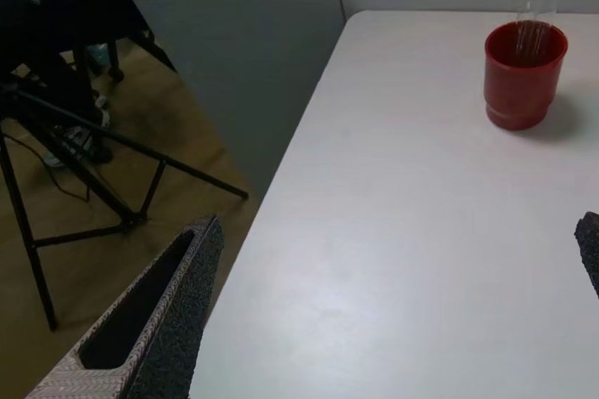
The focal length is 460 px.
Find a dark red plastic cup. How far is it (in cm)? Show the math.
Location: (525, 73)
Edge pixels: (485, 64), (557, 84)
Apparent size = √((557 − 485)² + (84 − 64)²) = 75 px
True size ≈ 7.7 cm
Depth = focal length × true size / apparent size = 460 × 7.7 / 75 = 47.2 cm
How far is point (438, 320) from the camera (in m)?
0.426
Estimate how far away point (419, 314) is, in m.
0.432
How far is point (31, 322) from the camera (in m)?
1.481
